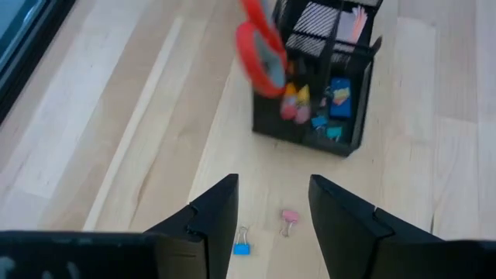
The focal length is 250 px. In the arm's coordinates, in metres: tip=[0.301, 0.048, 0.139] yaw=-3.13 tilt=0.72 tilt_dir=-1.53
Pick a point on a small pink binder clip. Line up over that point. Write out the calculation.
Small pink binder clip: pixel (290, 215)
Going straight down, the gripper lands at: (265, 215)
Error right in the picture ≈ 0.024 m
Error up in the picture ≈ -0.001 m
Picture right, in the arm's axes = (cos(yaw), sin(yaw)) = (cos(-3.13), sin(-3.13)) = (-1.000, -0.012)
Picture up, in the arm's axes = (-sin(yaw), cos(yaw)) = (0.012, -1.000)
Move = error right · picture right + error up · picture up = 0.024 · (-1.000, -0.012) + (-0.001) · (0.012, -1.000) = (-0.024, 0.001) m
Goal = tip + move = (0.301, 0.048) + (-0.024, 0.001) = (0.277, 0.049) m
Length of the move = √((-0.024)² + 0.001²) = 0.024 m
Lined up before moving (within 0.02 m)? 0.024 ≥ 0.02, so no
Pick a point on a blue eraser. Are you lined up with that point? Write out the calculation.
Blue eraser: pixel (319, 121)
Going straight down, the gripper lands at: (265, 215)
Error right in the picture ≈ 0.061 m
Error up in the picture ≈ 0.097 m
Picture right, in the arm's axes = (cos(yaw), sin(yaw)) = (cos(-3.13), sin(-3.13)) = (-1.000, -0.012)
Picture up, in the arm's axes = (-sin(yaw), cos(yaw)) = (0.012, -1.000)
Move = error right · picture right + error up · picture up = 0.061 · (-1.000, -0.012) + 0.097 · (0.012, -1.000) = (-0.060, -0.098) m
Goal = tip + move = (0.301, 0.048) + (-0.060, -0.098) = (0.241, -0.050) m
Length of the move = √((-0.060)² + (-0.098)²) = 0.115 m
Lined up (within 0.02 m)? 0.115 ≥ 0.02, so no
